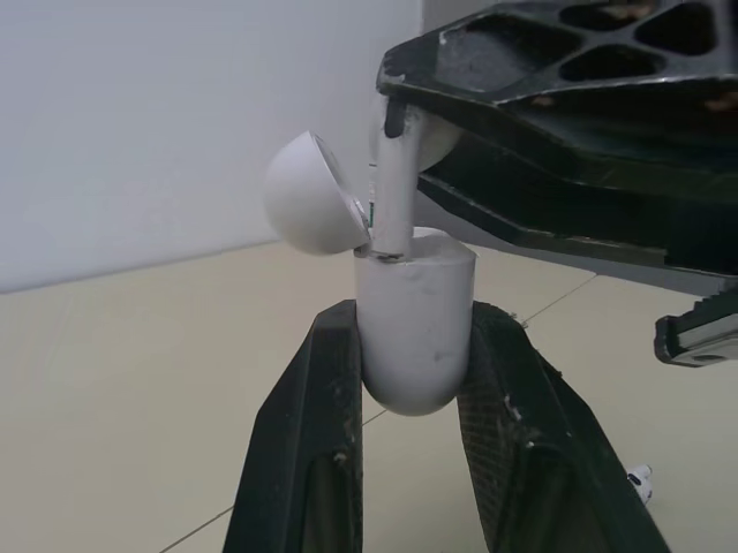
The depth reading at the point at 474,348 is 76 millimetres.
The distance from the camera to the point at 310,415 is 62 millimetres.
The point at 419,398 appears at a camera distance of 76 millimetres.
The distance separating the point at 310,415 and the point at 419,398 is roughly 22 millimetres.
